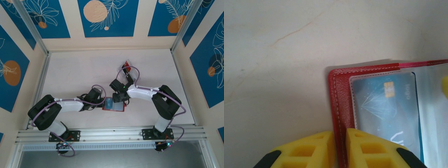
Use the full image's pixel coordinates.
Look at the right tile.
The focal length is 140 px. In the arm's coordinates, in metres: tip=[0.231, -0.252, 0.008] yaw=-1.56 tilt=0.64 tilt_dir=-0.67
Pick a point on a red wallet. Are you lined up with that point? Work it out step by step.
Red wallet: at (341, 91)
Spot straight below the gripper: (338, 135)
Offset right in the image ≈ 0.000 m
Offset up in the image ≈ 0.030 m
Image right, in the arm's axes = (cos(yaw), sin(yaw)) = (cos(-1.56), sin(-1.56)) = (0.011, -1.000)
Image up, in the arm's axes = (-sin(yaw), cos(yaw)) = (1.000, 0.011)
Move = offset right · image right + offset up · image up = 0.000 · (0.011, -1.000) + 0.030 · (1.000, 0.011) = (0.030, 0.000) m
New position = tip + move = (0.231, -0.252) + (0.030, 0.000) = (0.261, -0.252) m
Distance to move = √(0.030² + 0.000²) = 0.030 m
Lined up (within 0.02 m)? 0.030 ≥ 0.02, so no
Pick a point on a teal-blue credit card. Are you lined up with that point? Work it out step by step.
Teal-blue credit card: at (388, 105)
Spot straight below the gripper: (338, 135)
Offset right in the image ≈ 0.038 m
Offset up in the image ≈ 0.019 m
Image right, in the arm's axes = (cos(yaw), sin(yaw)) = (cos(-1.56), sin(-1.56)) = (0.011, -1.000)
Image up, in the arm's axes = (-sin(yaw), cos(yaw)) = (1.000, 0.011)
Move = offset right · image right + offset up · image up = 0.038 · (0.011, -1.000) + 0.019 · (1.000, 0.011) = (0.019, -0.038) m
New position = tip + move = (0.231, -0.252) + (0.019, -0.038) = (0.250, -0.290) m
Distance to move = √(0.019² + (-0.038)²) = 0.042 m
Lined up (within 0.02 m)? 0.042 ≥ 0.02, so no
